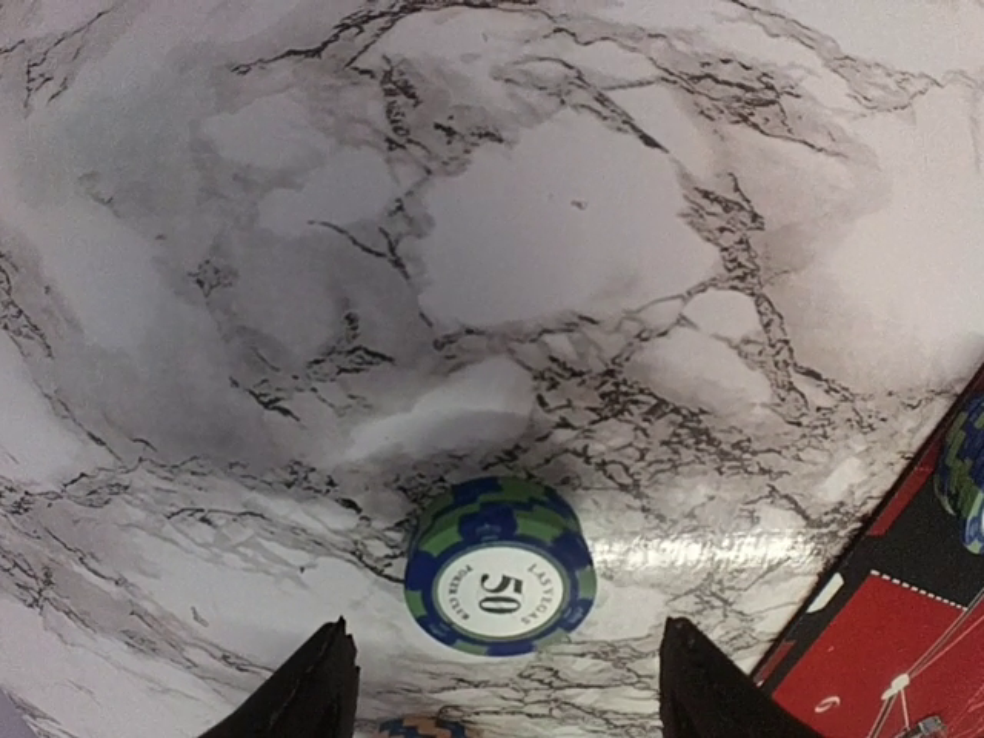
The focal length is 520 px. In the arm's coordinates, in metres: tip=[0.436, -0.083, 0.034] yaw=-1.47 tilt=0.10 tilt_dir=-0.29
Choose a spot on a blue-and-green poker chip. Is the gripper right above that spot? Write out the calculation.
Blue-and-green poker chip: pixel (500, 568)
Going straight down, the gripper lands at: (504, 615)
Error right in the image ≈ -0.001 m
Error up in the image ≈ 0.013 m
Image right, in the arm's axes = (cos(yaw), sin(yaw)) = (cos(-1.47), sin(-1.47)) = (0.101, -0.995)
Image up, in the arm's axes = (-sin(yaw), cos(yaw)) = (0.995, 0.101)
Move = error right × image right + error up × image up = -0.001 × (0.101, -0.995) + 0.013 × (0.995, 0.101) = (0.013, 0.002) m
New position = tip + move = (0.436, -0.083) + (0.013, 0.002) = (0.449, -0.081) m
Length of the move = √(0.013² + 0.002²) = 0.013 m
Lined up (within 0.02 m)? 0.013 < 0.02, so yes
